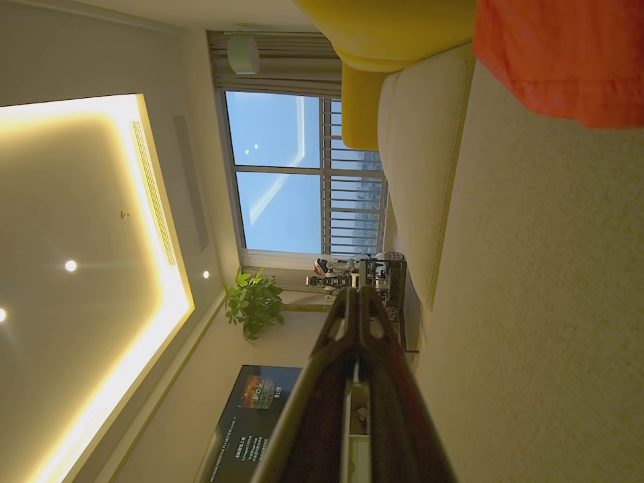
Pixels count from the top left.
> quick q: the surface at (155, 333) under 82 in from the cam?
No
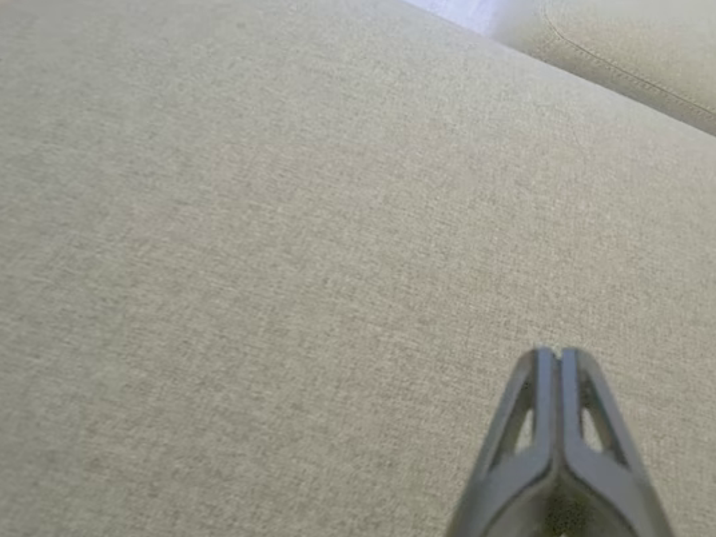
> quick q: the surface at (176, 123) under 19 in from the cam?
Yes
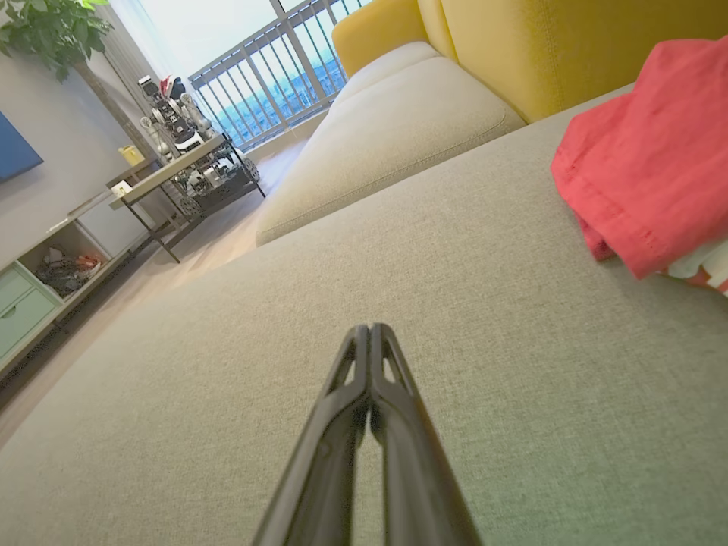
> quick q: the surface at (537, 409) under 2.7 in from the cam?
No
